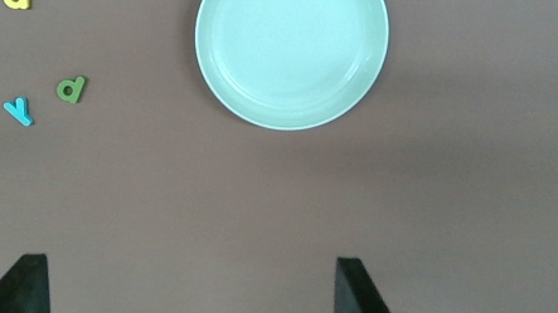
- Distance the end effector must still advance to draw level with the blue plate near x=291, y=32?
- About 36.6 cm.
- Align with the blue plate: left or right?
- Right.
- Q: Based on the wrist camera image, which vertical direction must the end effector shift to point directly at the blue plate?
- Up.
